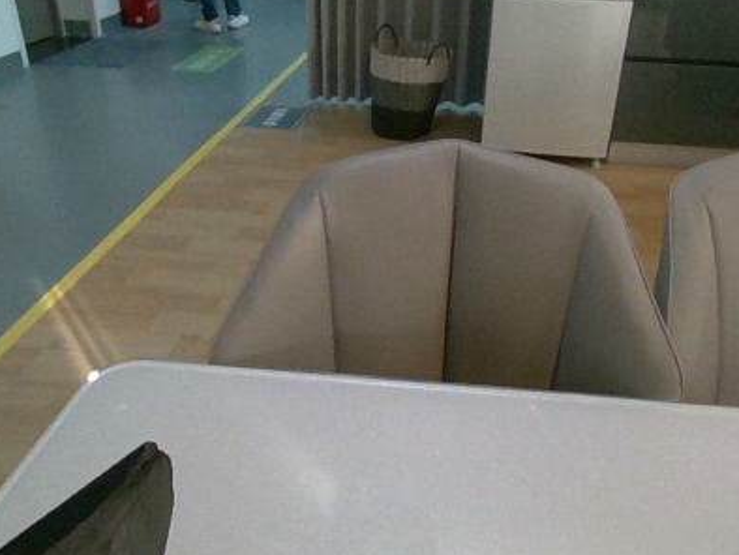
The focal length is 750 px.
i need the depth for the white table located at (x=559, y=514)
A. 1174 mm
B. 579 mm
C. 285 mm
B
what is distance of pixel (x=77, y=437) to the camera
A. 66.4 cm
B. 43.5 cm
A
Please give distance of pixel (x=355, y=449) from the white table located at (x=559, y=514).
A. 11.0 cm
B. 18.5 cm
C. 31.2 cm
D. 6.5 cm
B
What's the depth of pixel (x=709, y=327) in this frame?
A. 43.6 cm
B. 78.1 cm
B
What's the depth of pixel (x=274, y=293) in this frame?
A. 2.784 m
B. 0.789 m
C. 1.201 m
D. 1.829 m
B
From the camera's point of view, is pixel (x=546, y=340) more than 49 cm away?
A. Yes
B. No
A
